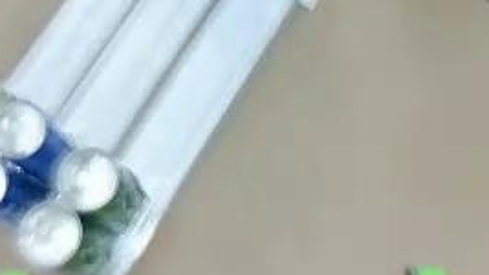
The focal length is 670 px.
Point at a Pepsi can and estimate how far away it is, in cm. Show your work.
Pixel: (19, 131)
Opposite edges: (11, 161), (43, 114)
Size in the image = sqrt((43 - 11)^2 + (161 - 114)^2) = 57 px
Actual size: about 4.6 cm
Depth = focal length * actual size / size in the image = 670 * 4.6 / 57 = 54.1 cm
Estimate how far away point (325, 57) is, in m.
0.678
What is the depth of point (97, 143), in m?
0.656
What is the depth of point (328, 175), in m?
0.634
